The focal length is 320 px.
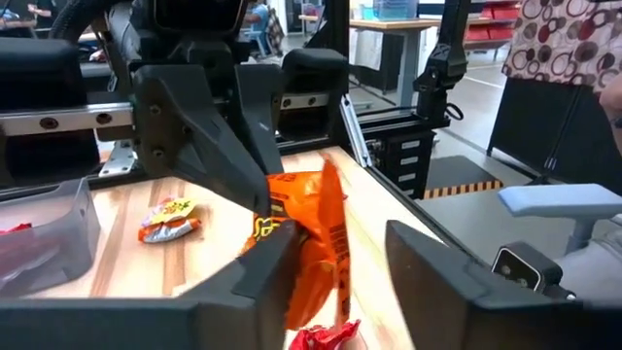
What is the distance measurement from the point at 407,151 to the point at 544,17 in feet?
6.129

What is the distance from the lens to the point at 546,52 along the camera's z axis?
74.35 inches

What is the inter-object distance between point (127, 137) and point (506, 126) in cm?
265.5

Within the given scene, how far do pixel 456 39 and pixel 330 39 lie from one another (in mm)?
296

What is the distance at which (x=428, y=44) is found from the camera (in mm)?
2489

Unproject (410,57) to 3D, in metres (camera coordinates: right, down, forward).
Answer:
(0.706, -0.876, 2.286)

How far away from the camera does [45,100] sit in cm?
13.3

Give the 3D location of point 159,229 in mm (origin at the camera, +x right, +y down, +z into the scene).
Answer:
(-201, 68, 410)

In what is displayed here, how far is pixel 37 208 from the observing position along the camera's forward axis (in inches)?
16.82

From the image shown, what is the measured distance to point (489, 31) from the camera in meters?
4.009

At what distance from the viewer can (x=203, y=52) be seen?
0.529 feet

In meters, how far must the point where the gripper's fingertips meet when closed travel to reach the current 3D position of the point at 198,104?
0.088

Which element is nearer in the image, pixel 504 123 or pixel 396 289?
pixel 396 289

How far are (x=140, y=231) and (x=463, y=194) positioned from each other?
1.973 metres

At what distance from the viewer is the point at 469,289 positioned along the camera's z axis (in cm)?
6.1

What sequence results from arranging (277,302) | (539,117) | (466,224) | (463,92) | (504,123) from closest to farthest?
1. (277,302)
2. (466,224)
3. (539,117)
4. (504,123)
5. (463,92)

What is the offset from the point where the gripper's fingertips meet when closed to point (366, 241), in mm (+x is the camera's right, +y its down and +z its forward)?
(57, 61, 287)

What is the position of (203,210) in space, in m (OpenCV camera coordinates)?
(-0.165, 0.049, 0.471)

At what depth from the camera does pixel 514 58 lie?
6.912 ft

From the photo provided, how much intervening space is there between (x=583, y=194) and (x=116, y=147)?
3.090 ft

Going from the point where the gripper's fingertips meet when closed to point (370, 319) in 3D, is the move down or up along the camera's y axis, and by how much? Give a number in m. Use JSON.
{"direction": "down", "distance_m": 0.115}

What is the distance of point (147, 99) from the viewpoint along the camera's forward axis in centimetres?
14.0

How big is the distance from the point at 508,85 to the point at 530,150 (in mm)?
485

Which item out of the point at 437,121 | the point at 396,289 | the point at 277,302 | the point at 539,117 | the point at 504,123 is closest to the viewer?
the point at 277,302

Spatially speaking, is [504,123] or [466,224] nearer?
[466,224]

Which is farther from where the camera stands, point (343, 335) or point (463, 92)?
point (463, 92)

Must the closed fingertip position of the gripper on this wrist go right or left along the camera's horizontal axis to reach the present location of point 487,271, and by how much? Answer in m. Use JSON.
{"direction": "right", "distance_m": 0.028}
